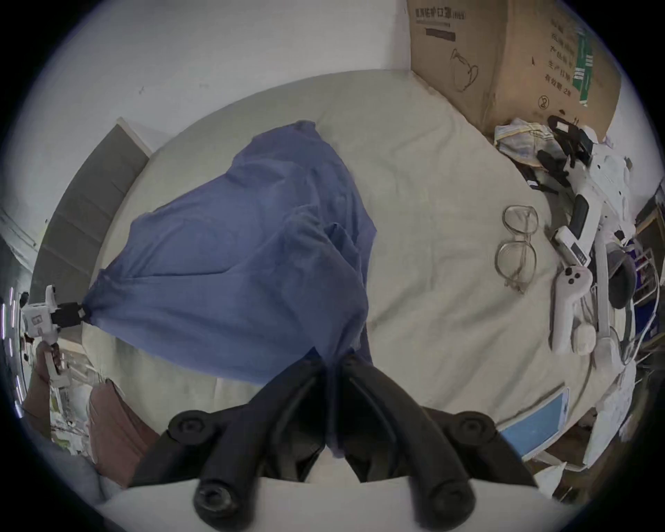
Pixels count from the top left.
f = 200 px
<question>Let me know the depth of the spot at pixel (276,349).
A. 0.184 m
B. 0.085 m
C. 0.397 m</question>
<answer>A</answer>
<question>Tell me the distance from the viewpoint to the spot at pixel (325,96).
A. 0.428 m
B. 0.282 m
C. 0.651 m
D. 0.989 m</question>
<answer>A</answer>
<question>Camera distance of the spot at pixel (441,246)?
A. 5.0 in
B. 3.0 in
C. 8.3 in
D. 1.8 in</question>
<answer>C</answer>
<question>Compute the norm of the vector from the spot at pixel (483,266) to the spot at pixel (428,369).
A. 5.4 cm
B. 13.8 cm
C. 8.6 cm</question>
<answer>B</answer>
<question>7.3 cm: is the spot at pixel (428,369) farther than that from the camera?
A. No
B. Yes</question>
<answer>B</answer>
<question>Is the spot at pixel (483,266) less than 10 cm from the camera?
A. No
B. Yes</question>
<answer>A</answer>
